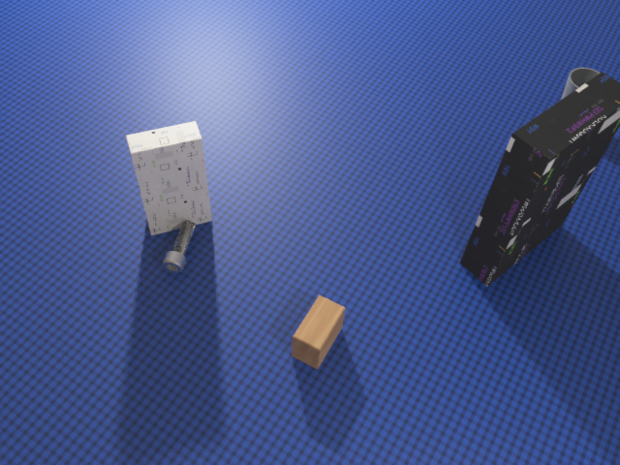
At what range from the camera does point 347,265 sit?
971mm

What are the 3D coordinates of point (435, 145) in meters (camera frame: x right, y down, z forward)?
(0.221, -0.153, 1.134)

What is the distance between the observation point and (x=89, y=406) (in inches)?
32.38

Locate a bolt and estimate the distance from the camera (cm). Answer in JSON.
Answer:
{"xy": [179, 248], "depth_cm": 94.7}

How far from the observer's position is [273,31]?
131.2cm

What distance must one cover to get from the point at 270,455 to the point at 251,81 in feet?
2.306

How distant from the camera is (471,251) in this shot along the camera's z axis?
0.945m

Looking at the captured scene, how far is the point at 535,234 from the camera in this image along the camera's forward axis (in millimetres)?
948

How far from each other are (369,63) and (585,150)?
21.58 inches

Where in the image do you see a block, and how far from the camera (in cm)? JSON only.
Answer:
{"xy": [318, 331], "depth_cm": 83.6}

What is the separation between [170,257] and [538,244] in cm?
56.4

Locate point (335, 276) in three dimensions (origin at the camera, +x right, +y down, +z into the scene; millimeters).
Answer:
(38, 66, 958)

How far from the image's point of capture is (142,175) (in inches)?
34.78

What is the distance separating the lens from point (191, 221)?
0.979 meters

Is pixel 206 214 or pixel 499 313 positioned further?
pixel 206 214

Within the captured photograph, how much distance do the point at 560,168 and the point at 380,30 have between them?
2.141 ft

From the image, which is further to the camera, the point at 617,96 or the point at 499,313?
the point at 499,313

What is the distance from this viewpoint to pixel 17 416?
81.1 cm

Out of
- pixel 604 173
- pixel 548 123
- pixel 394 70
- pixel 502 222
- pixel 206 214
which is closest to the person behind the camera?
pixel 548 123
